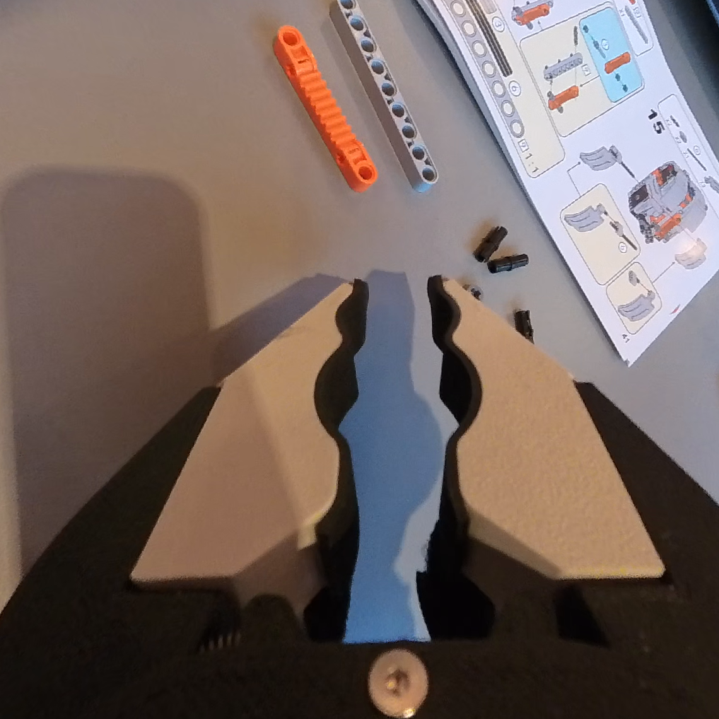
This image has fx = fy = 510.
1. Measure pixel (225, 158) to pixel (350, 190), straight line. [m] Use a full sentence.
Measured in 3D, the distance from pixel (225, 158) to pixel (350, 190) is 0.041 metres.
2. Depth reading at pixel (692, 24), in m? Use a full sentence.
The distance between the lens and pixel (692, 24) is 0.246 metres.
3. Pixel (509, 671) vs pixel (350, 190): is the first one nearer the camera? Write 1 for yes and 0 for no.
1
